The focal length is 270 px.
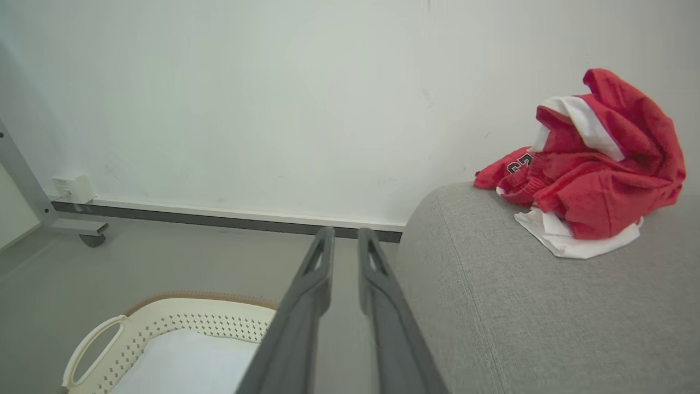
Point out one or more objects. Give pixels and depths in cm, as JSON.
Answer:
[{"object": "seat", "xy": [519, 318], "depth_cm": 22.9}, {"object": "pale blue-white cushion", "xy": [186, 360], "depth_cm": 46.4}, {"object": "clothing", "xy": [596, 186], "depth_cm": 24.4}, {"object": "wall", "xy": [246, 98], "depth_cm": 63.9}]

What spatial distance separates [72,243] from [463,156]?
116.6cm

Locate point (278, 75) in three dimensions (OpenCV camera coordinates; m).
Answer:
(-0.163, -0.321, 0.604)

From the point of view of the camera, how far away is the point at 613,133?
9.53 inches

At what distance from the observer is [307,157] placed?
27.95 inches

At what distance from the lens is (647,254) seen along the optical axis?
9.89 inches

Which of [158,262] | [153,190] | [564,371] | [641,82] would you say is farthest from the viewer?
[153,190]

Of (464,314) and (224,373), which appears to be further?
(224,373)

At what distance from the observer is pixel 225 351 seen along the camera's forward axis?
49.1 centimetres

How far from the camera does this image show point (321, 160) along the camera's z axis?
0.71 meters

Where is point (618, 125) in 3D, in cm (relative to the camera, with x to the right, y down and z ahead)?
(25.1, -8.5, 23.6)

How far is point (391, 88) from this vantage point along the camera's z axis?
0.59 meters

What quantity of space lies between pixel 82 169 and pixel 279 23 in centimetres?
78.7

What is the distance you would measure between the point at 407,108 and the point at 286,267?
0.51m

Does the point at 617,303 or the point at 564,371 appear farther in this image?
the point at 617,303

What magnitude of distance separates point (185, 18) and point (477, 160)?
738mm

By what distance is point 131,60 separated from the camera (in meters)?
0.61

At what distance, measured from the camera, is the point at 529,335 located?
0.21m
